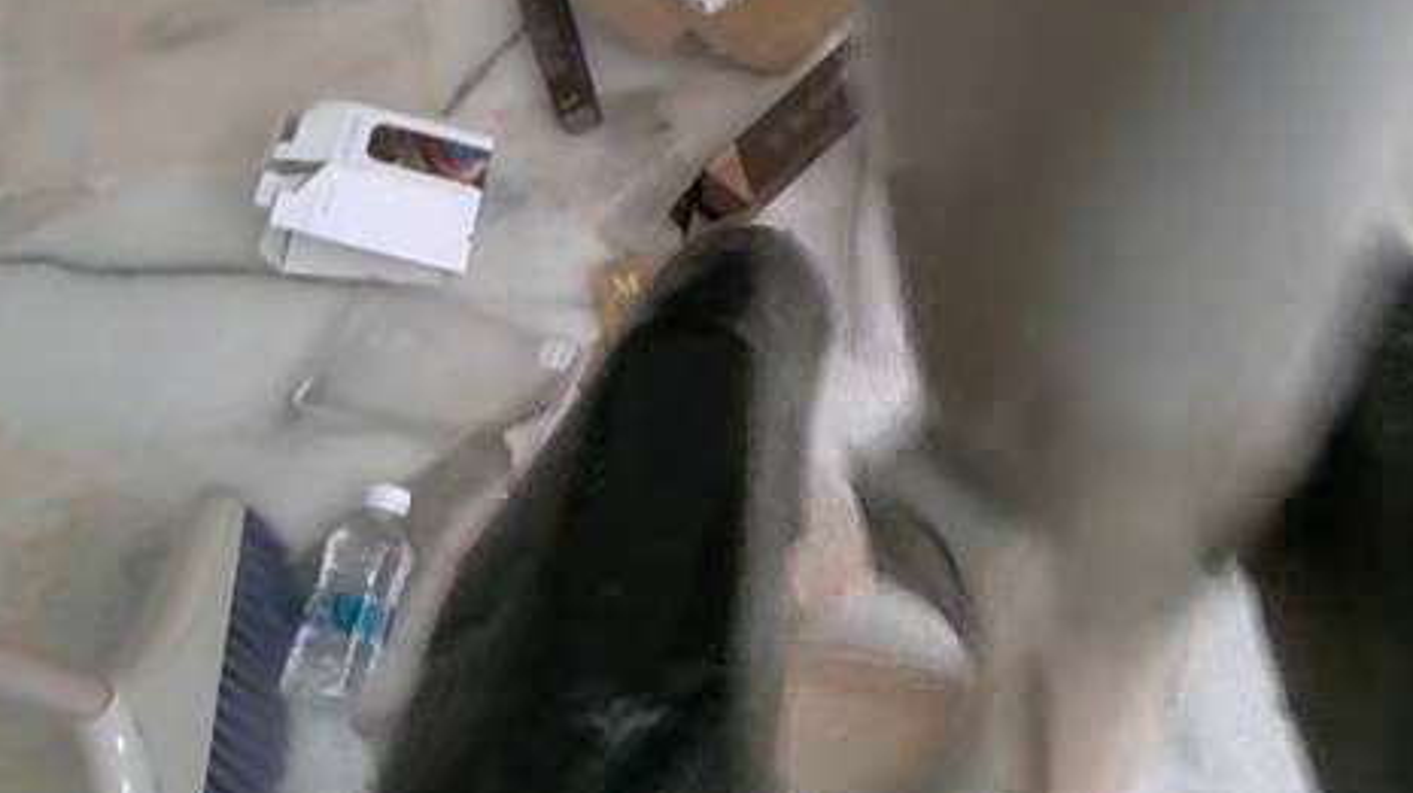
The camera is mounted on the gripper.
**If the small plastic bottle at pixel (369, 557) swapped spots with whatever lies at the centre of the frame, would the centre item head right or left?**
Left.

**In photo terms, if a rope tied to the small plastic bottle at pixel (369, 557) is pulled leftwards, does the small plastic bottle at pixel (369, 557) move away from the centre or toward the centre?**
Away from the centre.

